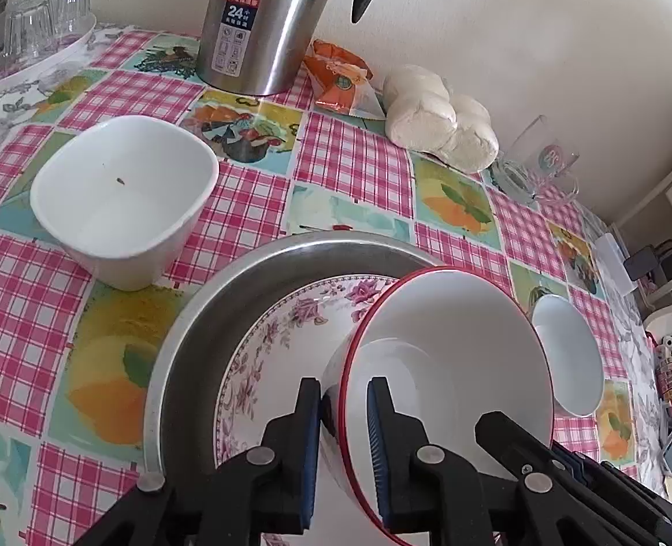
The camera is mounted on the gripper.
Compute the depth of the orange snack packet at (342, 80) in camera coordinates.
0.357 m
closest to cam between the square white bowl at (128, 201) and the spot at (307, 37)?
The square white bowl at (128, 201)
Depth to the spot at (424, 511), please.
0.063 m
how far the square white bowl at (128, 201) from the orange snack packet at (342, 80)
0.261 m
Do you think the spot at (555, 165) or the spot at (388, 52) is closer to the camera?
The spot at (555, 165)
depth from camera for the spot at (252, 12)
0.270 m
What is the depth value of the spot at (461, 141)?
0.381 m
